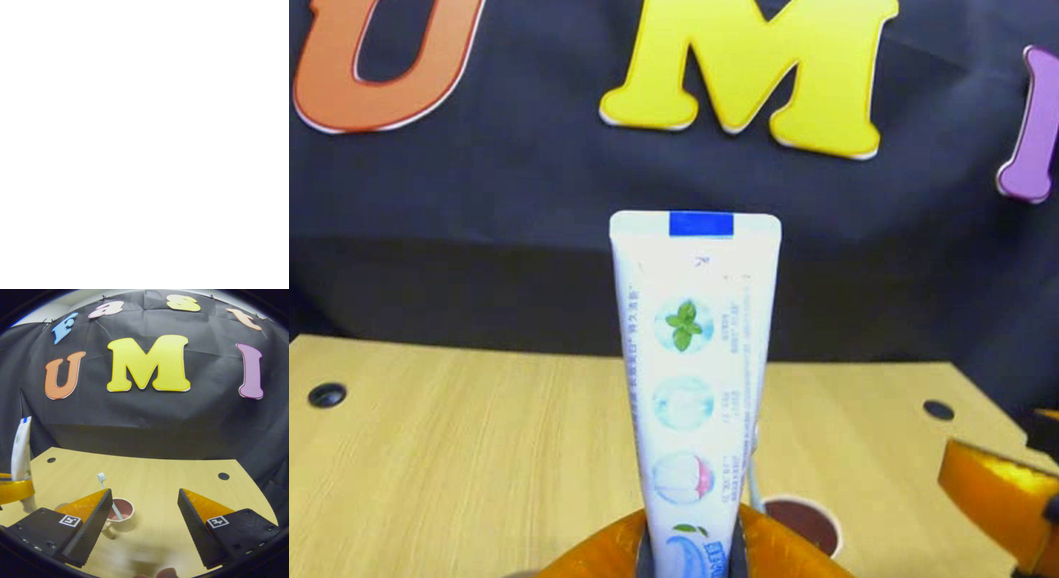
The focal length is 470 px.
the spot at pixel column 550, row 454 depth (from camera):
41.6 cm
depth to the spot at pixel column 621, row 384:
56.3 cm
depth at the desk at column 428, row 475:
34.9 cm
range to the toothpaste at column 692, row 376:
8.9 cm
